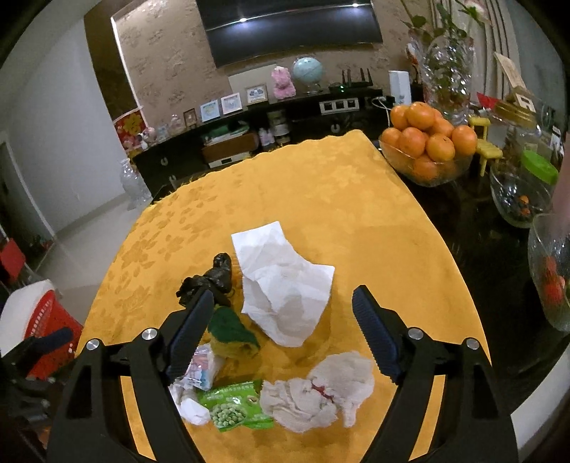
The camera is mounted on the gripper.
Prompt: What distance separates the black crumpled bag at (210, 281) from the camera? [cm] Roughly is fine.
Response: 22

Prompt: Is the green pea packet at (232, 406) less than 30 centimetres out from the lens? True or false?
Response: true

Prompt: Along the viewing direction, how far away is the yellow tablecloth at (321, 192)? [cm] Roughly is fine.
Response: 37

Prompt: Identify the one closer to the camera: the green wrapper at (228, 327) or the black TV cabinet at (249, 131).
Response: green wrapper

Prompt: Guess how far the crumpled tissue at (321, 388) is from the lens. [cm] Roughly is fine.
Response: 13

